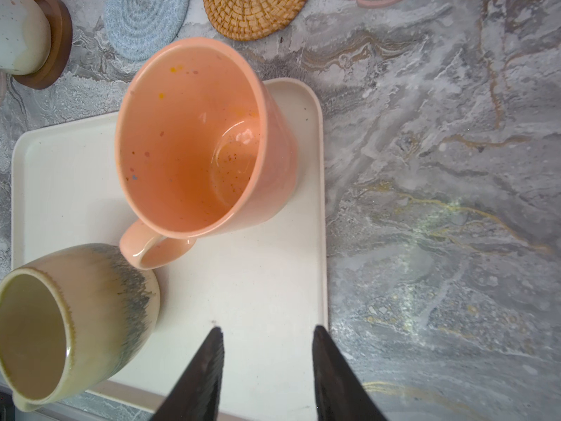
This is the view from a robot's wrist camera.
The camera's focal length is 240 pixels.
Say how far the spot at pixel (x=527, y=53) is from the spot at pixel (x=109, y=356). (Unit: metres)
0.335 metres
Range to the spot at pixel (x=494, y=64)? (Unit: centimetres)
16.0 centimetres
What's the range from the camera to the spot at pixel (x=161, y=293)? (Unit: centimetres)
22.8 centimetres
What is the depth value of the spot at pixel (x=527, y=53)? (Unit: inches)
6.1 inches
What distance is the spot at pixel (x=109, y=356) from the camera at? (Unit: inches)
6.4 inches
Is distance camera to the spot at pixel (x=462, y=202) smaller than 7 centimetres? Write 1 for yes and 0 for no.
0
